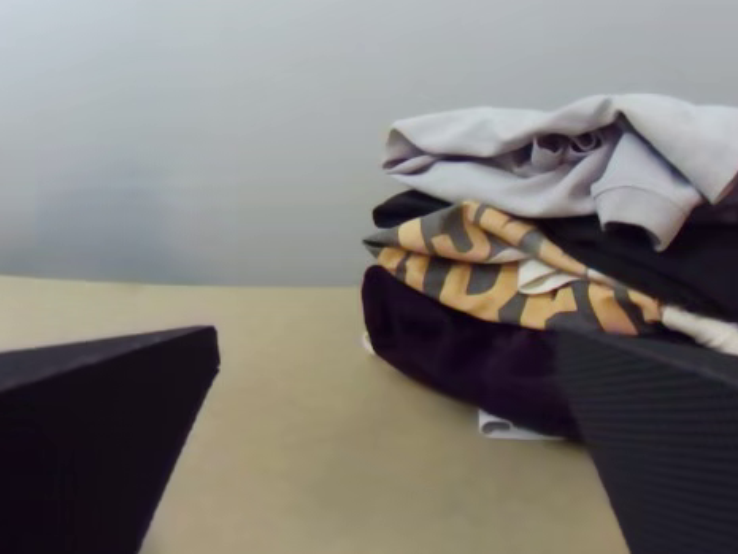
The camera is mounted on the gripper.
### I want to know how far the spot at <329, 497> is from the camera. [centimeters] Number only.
28.2

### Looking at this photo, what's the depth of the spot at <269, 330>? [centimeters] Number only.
48.8

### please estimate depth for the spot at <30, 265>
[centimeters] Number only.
78.1

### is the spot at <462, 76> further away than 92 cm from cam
No

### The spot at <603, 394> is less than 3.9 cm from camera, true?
No

